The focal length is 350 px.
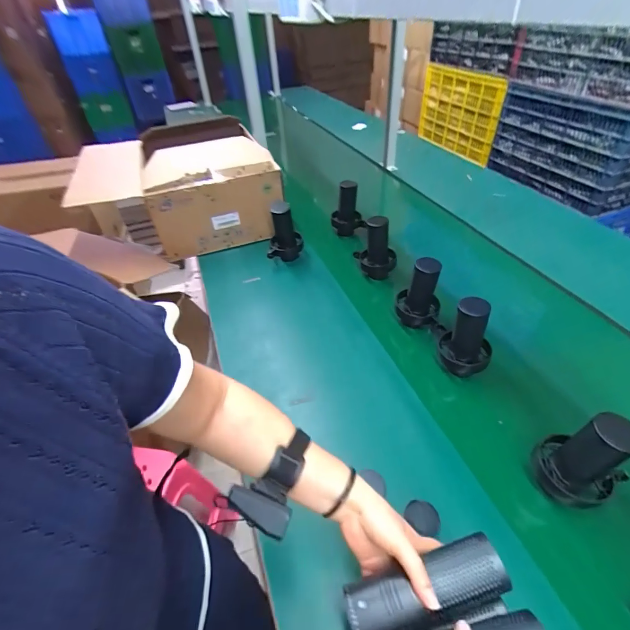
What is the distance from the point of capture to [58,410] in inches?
6.87

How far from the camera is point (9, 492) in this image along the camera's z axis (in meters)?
0.157

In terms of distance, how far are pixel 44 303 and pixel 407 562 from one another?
14.95 inches

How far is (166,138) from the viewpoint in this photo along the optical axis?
4.336 feet

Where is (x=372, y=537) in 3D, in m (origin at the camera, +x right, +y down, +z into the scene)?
(0.061, 0.236, 0.370)

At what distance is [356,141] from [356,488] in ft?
6.783

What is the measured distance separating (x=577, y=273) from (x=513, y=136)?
835 mm

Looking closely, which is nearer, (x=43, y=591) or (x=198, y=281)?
(x=43, y=591)

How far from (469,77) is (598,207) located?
1100 mm

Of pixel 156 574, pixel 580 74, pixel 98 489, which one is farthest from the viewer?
pixel 580 74

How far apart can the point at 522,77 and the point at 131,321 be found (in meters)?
2.157

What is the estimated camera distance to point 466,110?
81.61 inches

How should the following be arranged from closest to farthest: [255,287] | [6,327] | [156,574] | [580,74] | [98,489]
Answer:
[6,327] → [98,489] → [156,574] → [255,287] → [580,74]

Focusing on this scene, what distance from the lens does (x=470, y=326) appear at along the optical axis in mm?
634

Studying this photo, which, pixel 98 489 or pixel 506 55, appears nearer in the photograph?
pixel 98 489

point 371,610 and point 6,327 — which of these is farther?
point 371,610

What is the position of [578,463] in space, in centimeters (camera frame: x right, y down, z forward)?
(36.7, 20.7, 49.0)

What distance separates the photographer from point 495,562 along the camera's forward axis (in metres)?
0.350

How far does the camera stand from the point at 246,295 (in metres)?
0.989

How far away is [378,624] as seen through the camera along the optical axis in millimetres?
340

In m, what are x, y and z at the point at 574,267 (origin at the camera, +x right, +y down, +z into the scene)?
(1.029, -0.187, 1.399)

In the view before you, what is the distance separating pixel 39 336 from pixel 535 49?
85.98 inches

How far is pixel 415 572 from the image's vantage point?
0.340 meters
